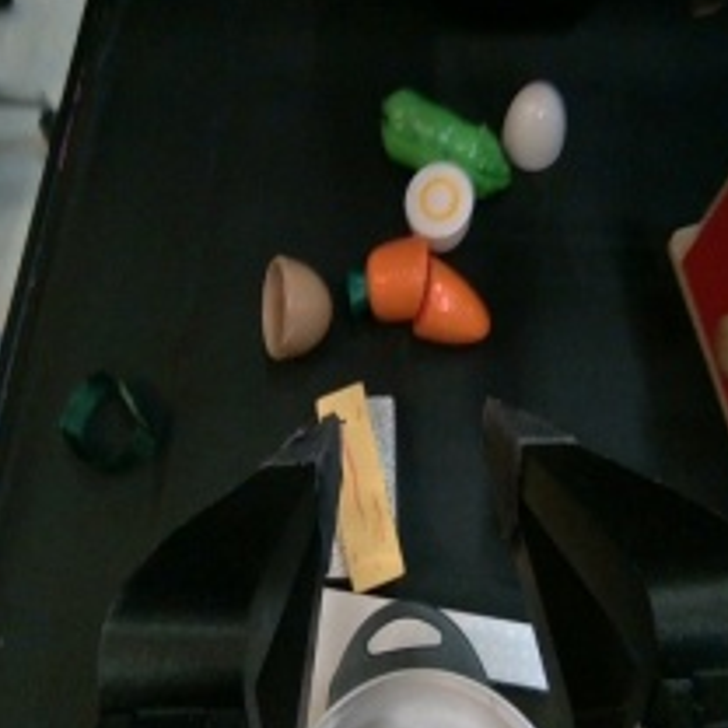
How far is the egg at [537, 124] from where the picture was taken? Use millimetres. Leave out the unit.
319
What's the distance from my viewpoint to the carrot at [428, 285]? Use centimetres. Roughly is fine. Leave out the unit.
30
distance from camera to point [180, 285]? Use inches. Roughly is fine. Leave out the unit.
13
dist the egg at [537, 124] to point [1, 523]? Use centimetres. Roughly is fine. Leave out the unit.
35
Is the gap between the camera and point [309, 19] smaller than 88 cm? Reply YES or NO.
YES
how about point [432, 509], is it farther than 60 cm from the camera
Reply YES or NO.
NO
